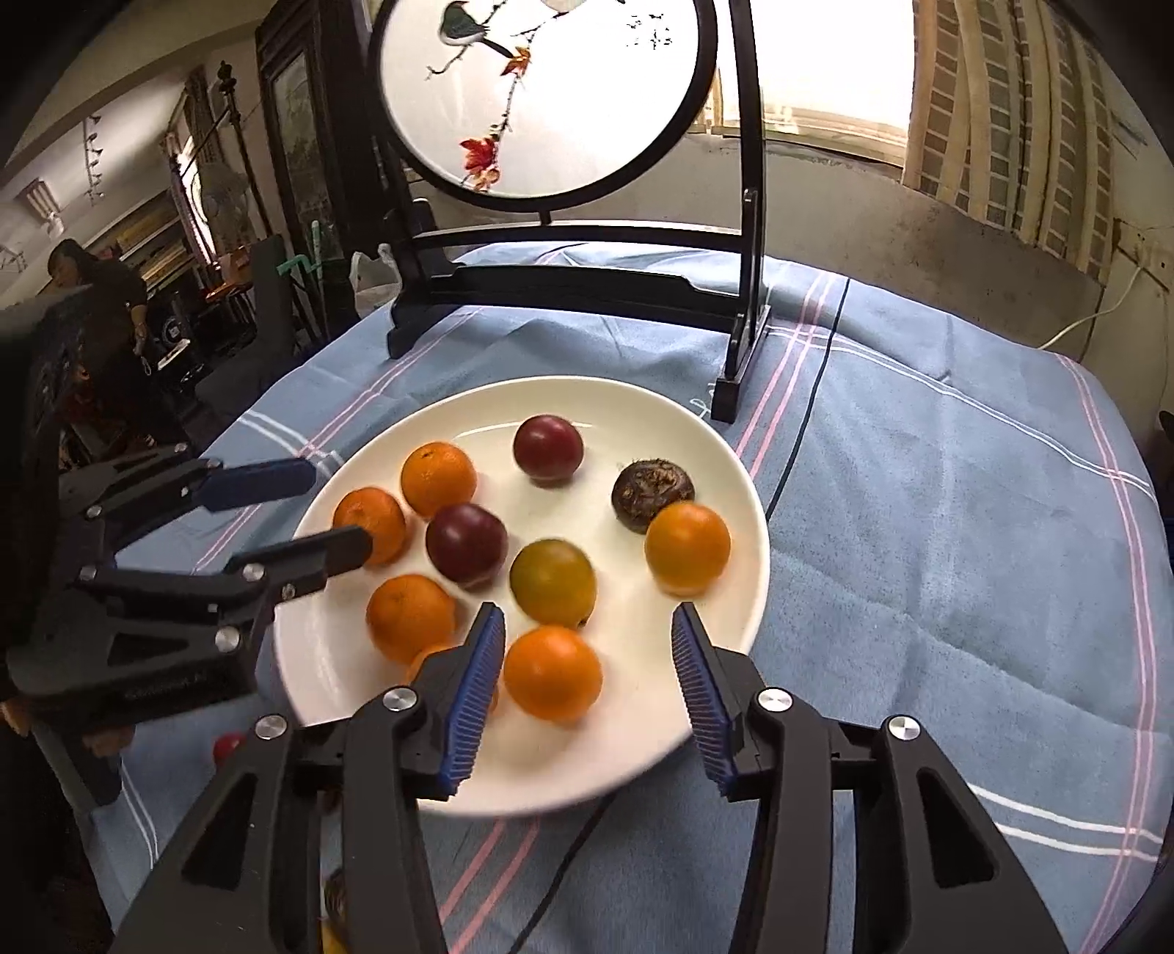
[request] Checking: how far is the purple fruit @ (467, 541) from my camera right now? Write numbers in words.
[reply] Twenty centimetres
[request] Depth-wise, the large orange fruit @ (687, 541) or the white plate @ (532, 766): which comes first?
[reply] The white plate
[request] Can I get the width of the large orange fruit @ (687, 541)? Write numbers in words.
[reply] Four centimetres
